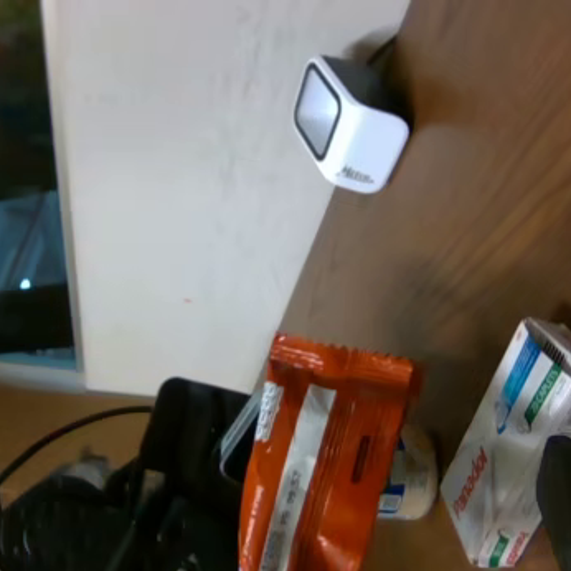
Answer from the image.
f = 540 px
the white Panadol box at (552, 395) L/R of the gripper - Right.
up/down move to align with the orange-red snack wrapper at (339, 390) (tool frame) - 3 cm down.
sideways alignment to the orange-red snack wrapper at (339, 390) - 3 cm to the right.
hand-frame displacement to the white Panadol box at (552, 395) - 13 cm to the right / 7 cm down / 12 cm forward.
